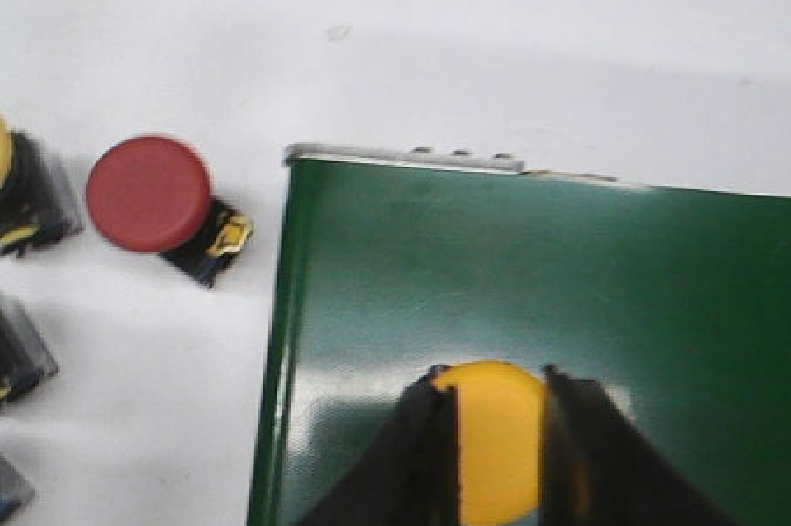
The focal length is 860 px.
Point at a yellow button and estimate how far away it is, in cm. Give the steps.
Location: (495, 437)
Edge pixels: (484, 362), (515, 519)
Span in pixels = sqrt((515 - 484)^2 + (519 - 362)^2) = 160 px
Physical span ≈ 2.4 cm
Depth = focal length * physical span / span in pixels = 860 * 2.4 / 160 = 12.9 cm
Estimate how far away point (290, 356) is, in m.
0.27
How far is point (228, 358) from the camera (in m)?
0.34
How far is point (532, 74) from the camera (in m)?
0.37
